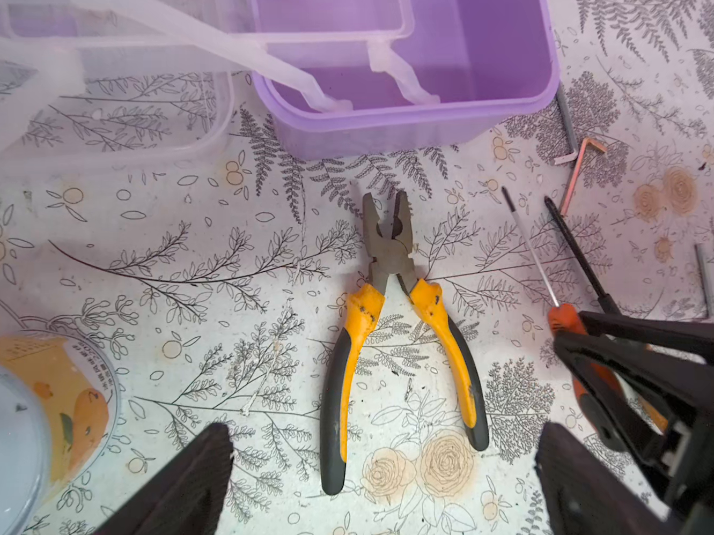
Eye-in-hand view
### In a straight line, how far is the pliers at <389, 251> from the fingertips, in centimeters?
Roughly 13.0 centimeters.

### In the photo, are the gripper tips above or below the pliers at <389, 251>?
Below.

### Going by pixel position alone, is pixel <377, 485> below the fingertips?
Yes.

